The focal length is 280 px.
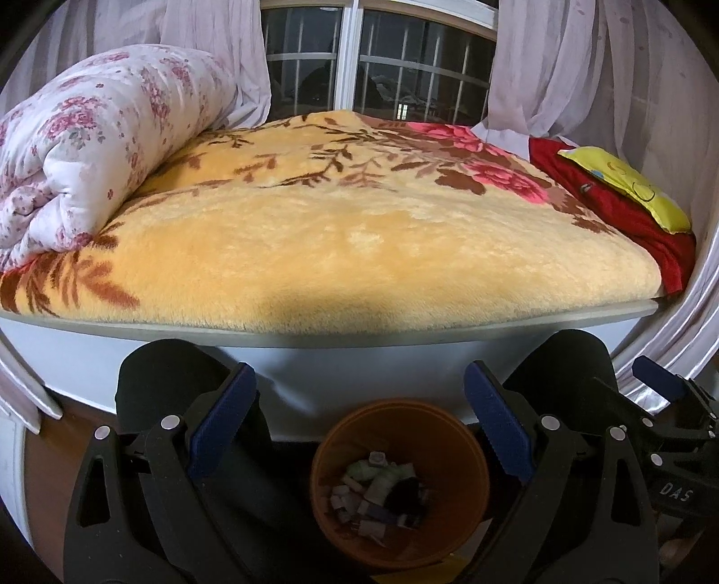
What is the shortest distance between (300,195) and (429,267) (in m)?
0.15

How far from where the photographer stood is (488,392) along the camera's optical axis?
0.291 feet

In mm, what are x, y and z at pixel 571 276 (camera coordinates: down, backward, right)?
(-17, -223, 214)

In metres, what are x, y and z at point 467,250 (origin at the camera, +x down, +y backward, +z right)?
(-0.034, -0.212, 0.086)

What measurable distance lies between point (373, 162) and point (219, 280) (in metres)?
0.34

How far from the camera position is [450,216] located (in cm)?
24.5

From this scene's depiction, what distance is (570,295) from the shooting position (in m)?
0.22

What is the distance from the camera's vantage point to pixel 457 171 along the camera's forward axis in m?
0.46

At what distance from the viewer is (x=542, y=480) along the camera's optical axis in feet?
0.14

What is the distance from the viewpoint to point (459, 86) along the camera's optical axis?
71.7cm

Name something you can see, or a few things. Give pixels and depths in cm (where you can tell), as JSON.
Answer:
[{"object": "yellow floral blanket", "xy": [360, 234], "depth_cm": 21.4}, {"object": "red cloth", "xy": [629, 216]}, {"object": "orange bin", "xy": [468, 454]}, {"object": "rolled pink-flowered quilt", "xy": [90, 148]}]

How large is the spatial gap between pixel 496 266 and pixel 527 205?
29.5 cm

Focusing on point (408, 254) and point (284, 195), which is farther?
point (284, 195)

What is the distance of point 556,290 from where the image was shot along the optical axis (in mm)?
219

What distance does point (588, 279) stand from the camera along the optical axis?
22.7 centimetres

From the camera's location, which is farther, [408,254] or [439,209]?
[439,209]

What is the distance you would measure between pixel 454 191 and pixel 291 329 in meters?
0.32
